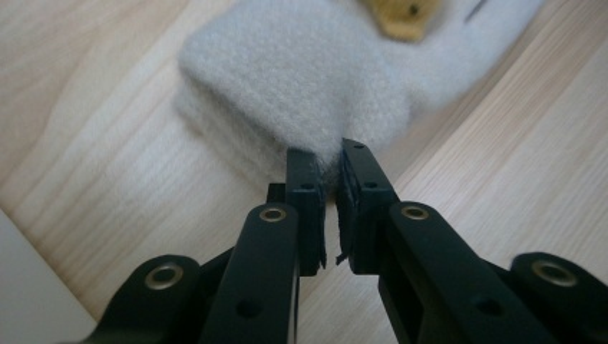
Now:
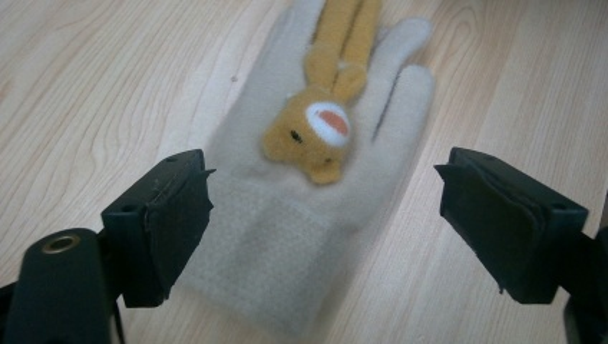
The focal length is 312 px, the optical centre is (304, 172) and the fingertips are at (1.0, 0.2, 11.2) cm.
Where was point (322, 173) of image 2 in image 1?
[401, 25]
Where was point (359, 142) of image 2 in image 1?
[452, 11]
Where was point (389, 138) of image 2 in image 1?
[486, 23]
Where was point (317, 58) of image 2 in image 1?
out of view
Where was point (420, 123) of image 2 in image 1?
[523, 26]
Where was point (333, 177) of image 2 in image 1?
[413, 33]
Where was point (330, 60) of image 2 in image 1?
out of view
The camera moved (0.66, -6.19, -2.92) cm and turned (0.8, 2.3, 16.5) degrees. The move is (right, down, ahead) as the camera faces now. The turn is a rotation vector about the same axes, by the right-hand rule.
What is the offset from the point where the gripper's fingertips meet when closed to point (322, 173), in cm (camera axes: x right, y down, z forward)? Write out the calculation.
Match in image 1: (401, 25)
Lens distortion: small
Without the rotation = (401, 25) rotated by (-0.8, -2.3, -16.5) degrees = (343, 12)
Shift in y = 12 - 173 = -161 px
Pixels from centre = 12 - 172 = -160 px
Depth = (focal length * move down - pixels from centre * move ahead) / shift = (312 * (-6.19) - (-160) * (-2.92)) / (-161) = (-1931.28 - 467.2) / (-161) = -2398.48 / (-161) = 14.9 cm
Right of the camera = (x - centre x) * depth / focal length = (322 - 304) * 14.9 / 312 = 0.9 cm
Down from the camera = (y - centre y) * depth / focal length = (173 - 172) * 14.9 / 312 = 0.0 cm
Offset = (right, down, depth) - fingertips = (0.9, 0.0, 14.9) - (1.0, 0.2, 11.2) = (-0.1, -0.2, 3.7) cm
Between the fingers? no
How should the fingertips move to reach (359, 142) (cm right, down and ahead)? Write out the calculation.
Match in image 1: (452, 11)
Lens distortion: small
Without the rotation = (452, 11) rotated by (-0.8, -2.3, -16.5) degrees = (386, -14)
Shift in y = -14 - 142 = -156 px
Pixels from centre = -14 - 172 = -186 px
Depth = (focal length * move down - pixels from centre * move ahead) / shift = (312 * (-6.19) - (-186) * (-2.92)) / (-156) = (-1931.28 - 543.12) / (-156) = -2474.4 / (-156) = 15.9 cm
Right of the camera = (x - centre x) * depth / focal length = (359 - 304) * 15.9 / 312 = 2.8 cm
Down from the camera = (y - centre y) * depth / focal length = (142 - 172) * 15.9 / 312 = -1.5 cm
Offset = (right, down, depth) - fingertips = (2.8, -1.5, 15.9) - (1.0, 0.2, 11.2) = (1.8, -1.7, 4.7) cm
Between the fingers? no
